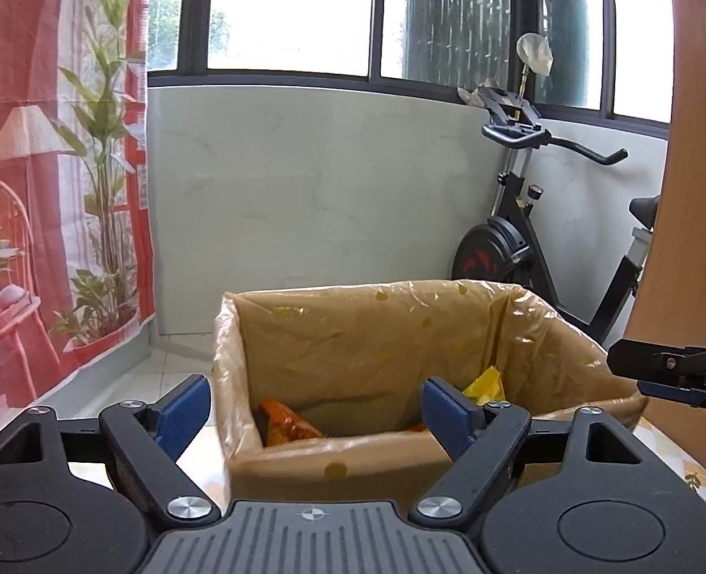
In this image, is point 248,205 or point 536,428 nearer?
point 536,428

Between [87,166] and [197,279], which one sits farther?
[197,279]

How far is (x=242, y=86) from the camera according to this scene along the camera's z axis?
133.4 cm

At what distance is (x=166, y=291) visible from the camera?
1503 mm

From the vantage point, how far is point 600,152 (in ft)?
3.952

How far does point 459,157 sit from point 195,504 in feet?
5.720

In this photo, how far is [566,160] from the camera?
138.4 centimetres

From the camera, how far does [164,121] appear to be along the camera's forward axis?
1302mm

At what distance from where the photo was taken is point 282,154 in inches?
57.40

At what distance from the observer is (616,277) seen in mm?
940

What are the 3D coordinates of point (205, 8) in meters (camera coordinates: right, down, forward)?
(-0.536, -1.065, 1.281)

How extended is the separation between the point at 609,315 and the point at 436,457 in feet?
3.293

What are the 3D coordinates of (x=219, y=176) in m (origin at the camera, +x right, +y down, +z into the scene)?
(-0.472, -0.395, 1.423)

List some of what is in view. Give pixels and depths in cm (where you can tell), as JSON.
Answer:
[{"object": "exercise bike", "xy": [538, 238]}, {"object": "orange snack bag", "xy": [288, 418], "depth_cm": 31.8}, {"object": "yellow snack bag", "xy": [483, 383]}]

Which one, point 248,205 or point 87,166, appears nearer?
point 87,166

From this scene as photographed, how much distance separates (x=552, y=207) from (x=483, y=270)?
0.377 meters

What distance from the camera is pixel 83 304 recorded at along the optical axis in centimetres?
97.3

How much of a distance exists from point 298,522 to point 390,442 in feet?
0.470
